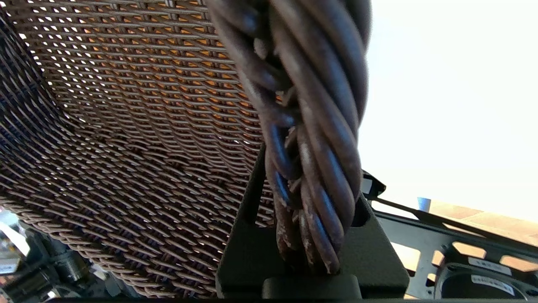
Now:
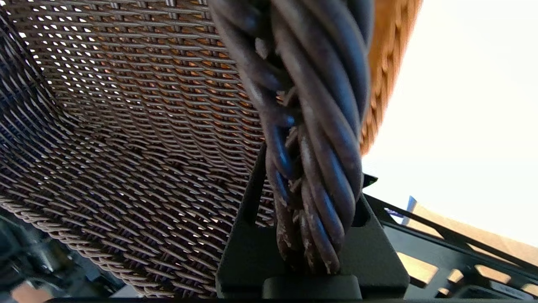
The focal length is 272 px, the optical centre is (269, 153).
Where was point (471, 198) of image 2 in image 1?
[436, 178]
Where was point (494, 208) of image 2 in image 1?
[458, 185]
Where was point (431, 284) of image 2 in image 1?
[418, 271]
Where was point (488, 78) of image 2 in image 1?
[420, 65]
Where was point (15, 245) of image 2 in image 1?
[45, 254]
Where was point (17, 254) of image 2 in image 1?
[46, 263]
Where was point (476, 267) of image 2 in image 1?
[453, 244]
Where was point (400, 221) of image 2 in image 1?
[379, 209]
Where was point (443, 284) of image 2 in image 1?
[429, 269]
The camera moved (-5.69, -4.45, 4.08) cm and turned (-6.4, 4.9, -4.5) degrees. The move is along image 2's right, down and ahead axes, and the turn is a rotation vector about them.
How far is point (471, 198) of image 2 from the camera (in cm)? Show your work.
Match in image 1: (436, 178)
Lens distortion: small
Corrected for the turn = (436, 178) rotated by (6.4, -4.9, 4.5) degrees = (403, 159)
Shift in x = 403 − 471 = -68 px
Pixels from centre = 403 − 269 = 134 px
Depth = (focal length × move right − pixels from centre × move ahead) ÷ shift = (272 × (-5.69) − 134 × 4.08) ÷ (-68) = (-1547.68 − 546.72) ÷ (-68) = -2094.4 ÷ (-68) = 30.8 cm
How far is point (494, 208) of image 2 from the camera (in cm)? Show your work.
Match in image 1: (458, 185)
Lens distortion: small
Corrected for the turn = (458, 185) rotated by (6.4, -4.9, 4.5) degrees = (422, 167)
Shift in x = 422 − 494 = -72 px
Pixels from centre = 422 − 269 = 153 px
Depth = (focal length × move right − pixels from centre × move ahead) ÷ shift = (272 × (-5.69) − 153 × 4.08) ÷ (-72) = (-1547.68 − 624.24) ÷ (-72) = -2171.92 ÷ (-72) = 30.2 cm
